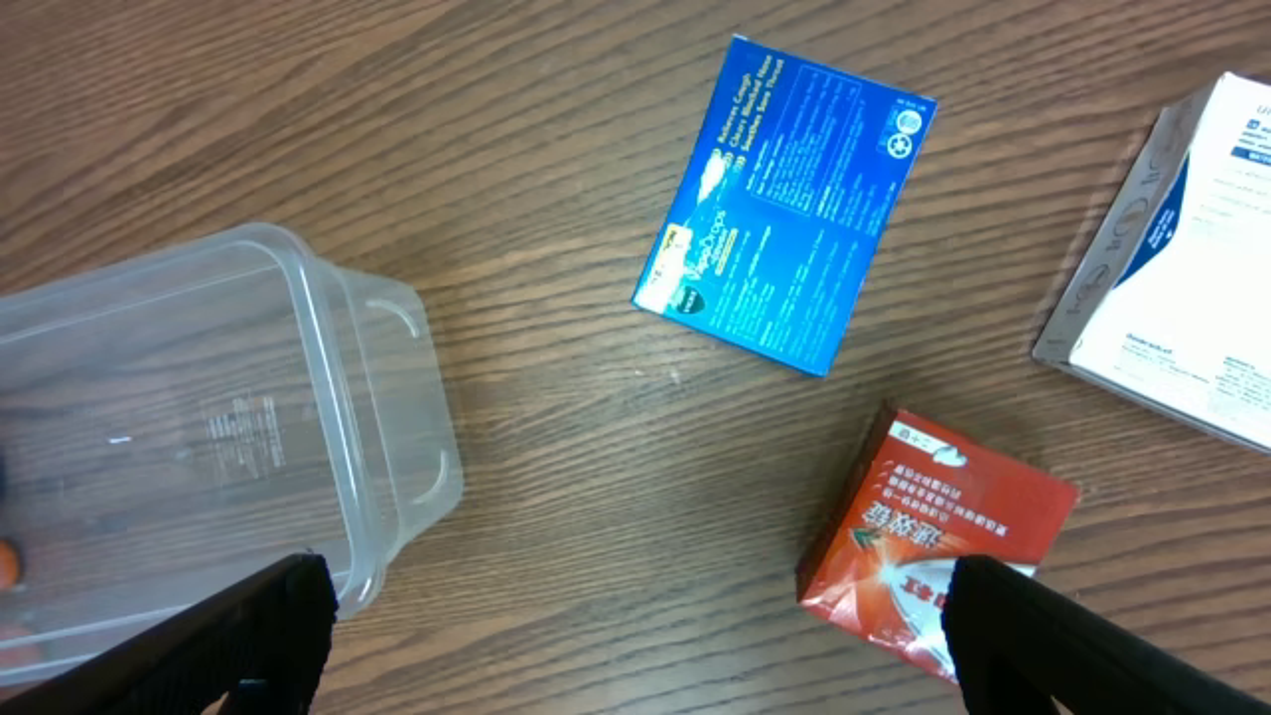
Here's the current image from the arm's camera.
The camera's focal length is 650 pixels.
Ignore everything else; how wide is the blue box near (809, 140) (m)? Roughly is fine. About 0.08 m.
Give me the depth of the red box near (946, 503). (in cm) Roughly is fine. It's roughly 24 cm from the lens.
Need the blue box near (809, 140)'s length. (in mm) I'd put the blue box near (809, 140) at 110 mm.
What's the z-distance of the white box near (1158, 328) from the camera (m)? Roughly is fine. It's roughly 0.22 m from the lens.
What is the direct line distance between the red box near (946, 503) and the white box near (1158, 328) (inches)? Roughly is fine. Roughly 4 in.
